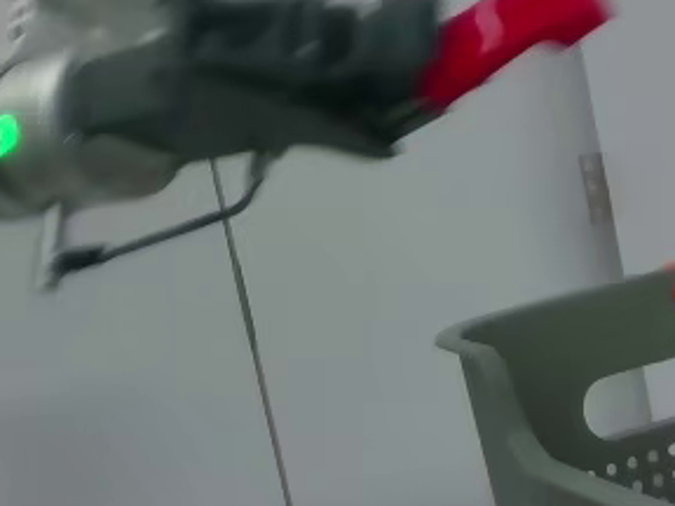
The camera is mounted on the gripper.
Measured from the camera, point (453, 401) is 93 cm away.
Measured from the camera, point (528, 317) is 59 cm away.
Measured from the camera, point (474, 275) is 93 cm away.
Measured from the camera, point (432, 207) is 91 cm away.
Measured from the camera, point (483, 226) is 93 cm away.
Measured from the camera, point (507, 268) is 93 cm away.
